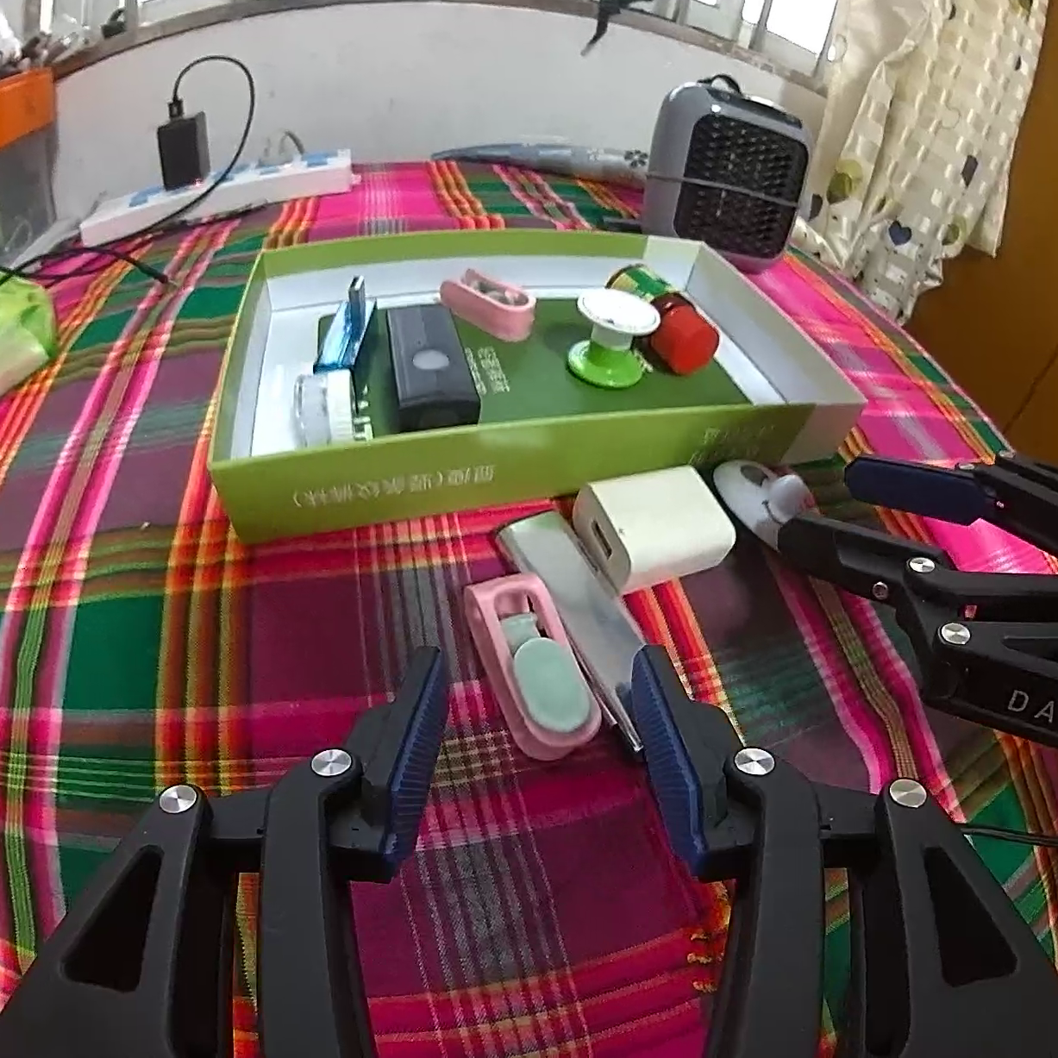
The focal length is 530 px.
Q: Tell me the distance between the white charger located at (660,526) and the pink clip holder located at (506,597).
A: 49 mm
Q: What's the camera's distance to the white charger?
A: 147 mm
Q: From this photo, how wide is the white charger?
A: 43 mm
